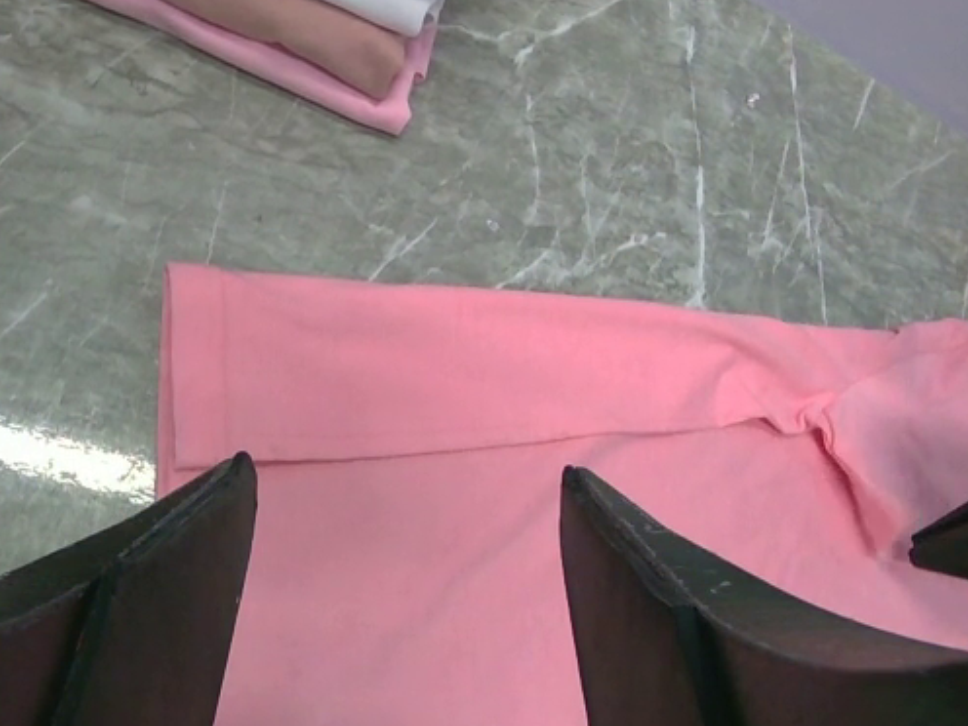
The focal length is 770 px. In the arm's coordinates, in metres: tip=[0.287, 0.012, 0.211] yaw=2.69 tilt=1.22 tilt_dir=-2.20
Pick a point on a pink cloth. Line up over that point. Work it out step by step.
Pink cloth: pixel (403, 707)
Spot straight below the gripper: (226, 554)
Offset right in the image ≈ 0.083 m
Offset up in the image ≈ -0.063 m
Image right, in the arm's axes = (cos(yaw), sin(yaw)) = (cos(2.69), sin(2.69)) = (-0.900, 0.436)
Image up, in the arm's axes = (-sin(yaw), cos(yaw)) = (-0.436, -0.900)
Move = offset right × image right + offset up × image up = 0.083 × (-0.900, 0.436) + (-0.063) × (-0.436, -0.900) = (-0.047, 0.093) m
Target = tip + move = (0.287, 0.012) + (-0.047, 0.093) = (0.240, 0.105) m
Distance to move = √((-0.047)² + 0.093²) = 0.104 m
Lined up to begin with (within 0.02 m)? 0.104 ≥ 0.02, so no
